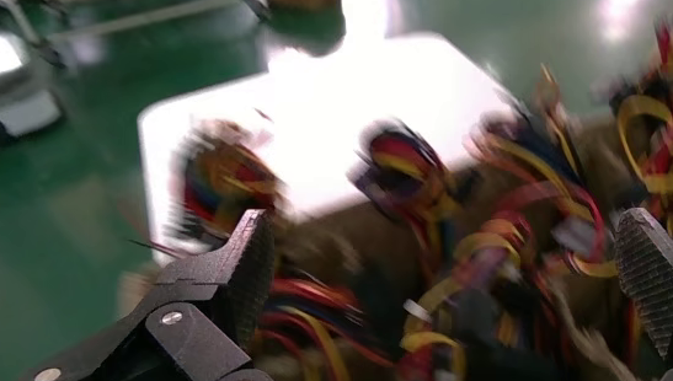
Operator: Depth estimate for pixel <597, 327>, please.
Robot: 28.3 centimetres.
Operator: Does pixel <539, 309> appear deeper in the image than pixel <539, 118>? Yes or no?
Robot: No.
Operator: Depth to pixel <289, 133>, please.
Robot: 77.7 centimetres.
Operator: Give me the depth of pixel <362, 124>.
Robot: 77.1 centimetres.
